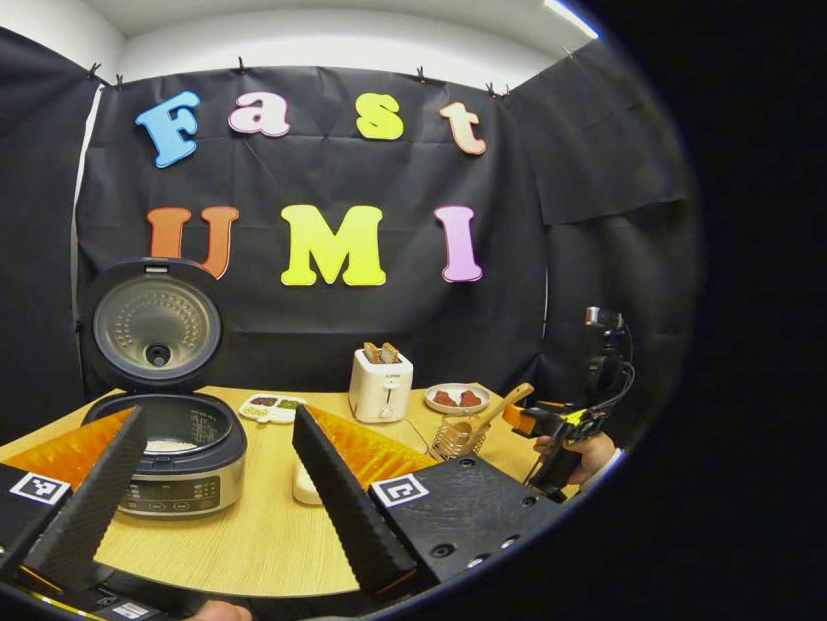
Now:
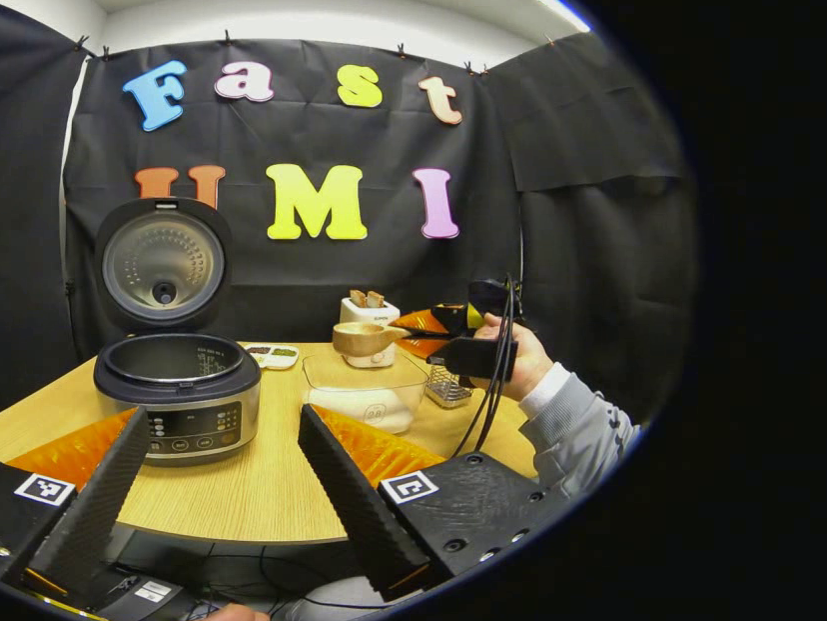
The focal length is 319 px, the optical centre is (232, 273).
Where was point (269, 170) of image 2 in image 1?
[283, 211]
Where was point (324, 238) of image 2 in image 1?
[340, 284]
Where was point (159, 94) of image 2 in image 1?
[172, 128]
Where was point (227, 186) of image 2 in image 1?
[240, 228]
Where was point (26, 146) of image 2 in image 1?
[37, 181]
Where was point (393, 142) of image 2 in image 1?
[414, 178]
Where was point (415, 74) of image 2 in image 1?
[437, 100]
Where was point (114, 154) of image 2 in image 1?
[126, 191]
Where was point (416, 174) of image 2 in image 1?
[439, 213]
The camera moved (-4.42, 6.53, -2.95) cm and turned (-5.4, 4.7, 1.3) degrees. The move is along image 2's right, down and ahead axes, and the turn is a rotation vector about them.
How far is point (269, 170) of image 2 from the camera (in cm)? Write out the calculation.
In image 1: (283, 211)
Lens distortion: too large to triangulate
Depth by eye ≈ 98.3 cm
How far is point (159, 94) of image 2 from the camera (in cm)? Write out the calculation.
In image 1: (172, 128)
Lens distortion: too large to triangulate
Depth by eye ≈ 100.4 cm
